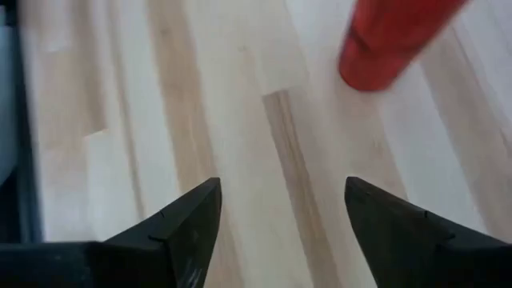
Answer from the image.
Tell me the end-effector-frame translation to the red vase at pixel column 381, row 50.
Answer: Right by 63 millimeters, up by 55 millimeters and forward by 71 millimeters.
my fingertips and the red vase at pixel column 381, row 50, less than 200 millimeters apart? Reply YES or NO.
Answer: YES.
